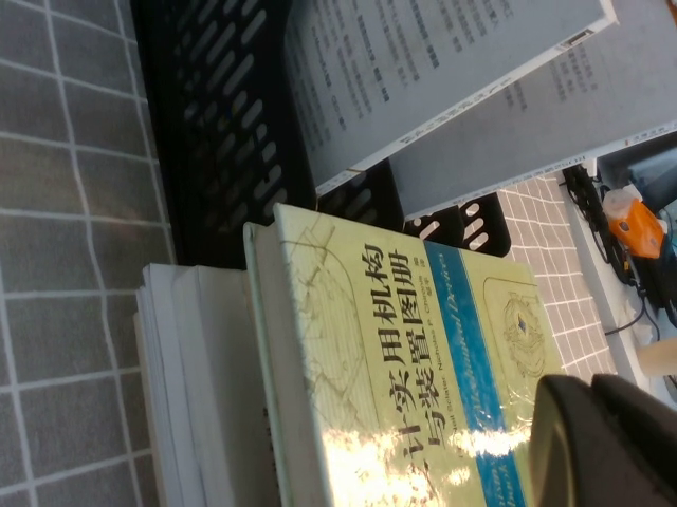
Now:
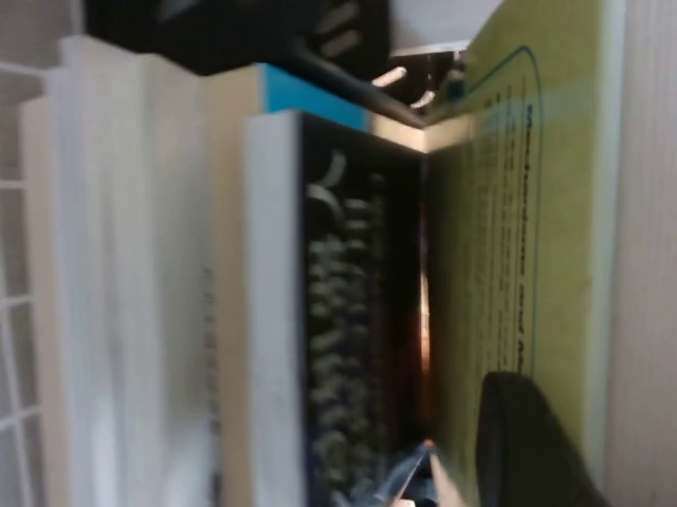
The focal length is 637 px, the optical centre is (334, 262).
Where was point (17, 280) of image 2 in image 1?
[140, 438]
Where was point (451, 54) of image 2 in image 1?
[455, 209]
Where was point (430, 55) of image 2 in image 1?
[440, 213]
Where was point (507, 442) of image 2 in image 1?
on the gripper
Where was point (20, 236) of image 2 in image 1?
[141, 405]
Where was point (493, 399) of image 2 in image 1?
on the gripper
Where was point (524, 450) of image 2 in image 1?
on the gripper
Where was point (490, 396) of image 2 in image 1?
on the gripper
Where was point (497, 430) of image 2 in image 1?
on the gripper
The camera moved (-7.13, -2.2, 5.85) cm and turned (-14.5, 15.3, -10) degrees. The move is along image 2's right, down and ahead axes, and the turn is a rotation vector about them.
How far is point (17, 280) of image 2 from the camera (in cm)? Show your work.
In image 1: (140, 438)
Lens distortion: small
Corrected for the turn = (140, 438) rotated by (14.5, -15.3, 10) degrees = (-75, 229)
Shift in x = -75 − 17 = -92 px
Pixels from centre = -75 − 334 = -409 px
Depth = (focal length × move right − pixels from centre × move ahead) / shift = (637 × (-7.13) − (-409) × 5.85) / (-92) = (-4541.81 − (-2392.65)) / (-92) = -2149.16 / (-92) = 23.4 cm
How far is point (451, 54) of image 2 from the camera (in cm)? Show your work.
In image 1: (455, 209)
Lens distortion: small
Corrected for the turn = (455, 209) rotated by (14.5, -15.3, 10) degrees = (307, 50)
Shift in x = 307 − 451 = -144 px
Pixels from centre = 307 − 334 = -27 px
Depth = (focal length × move right − pixels from centre × move ahead) / shift = (637 × (-7.13) − (-27) × 5.85) / (-144) = (-4541.81 − (-157.95)) / (-144) = -4383.86 / (-144) = 30.4 cm
